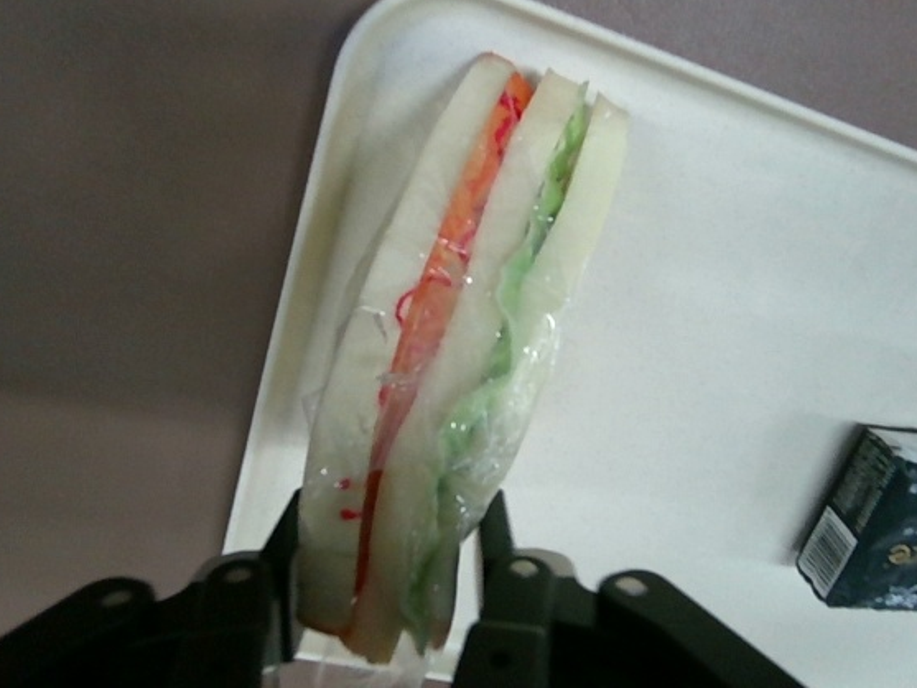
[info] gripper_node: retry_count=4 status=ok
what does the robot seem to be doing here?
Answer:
it seems to be picking up or placing a wrapped sandwich on a tray.
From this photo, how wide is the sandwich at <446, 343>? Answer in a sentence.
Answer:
The width of the sandwich at <446, 343> is 4.2cm.
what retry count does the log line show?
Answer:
4 retries
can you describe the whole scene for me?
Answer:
a black gripper is at one end of a sandwich in clear plastic wrap, with orange-red and green fillings showing. it's over a white tray with rounded corners on a brownish-grey surface. a small dark box with a barcode sits off to the right.
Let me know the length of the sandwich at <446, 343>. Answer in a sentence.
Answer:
Tip to tip, the sandwich at <446, 343> measures about 13.5cm.
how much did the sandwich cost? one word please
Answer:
unknown
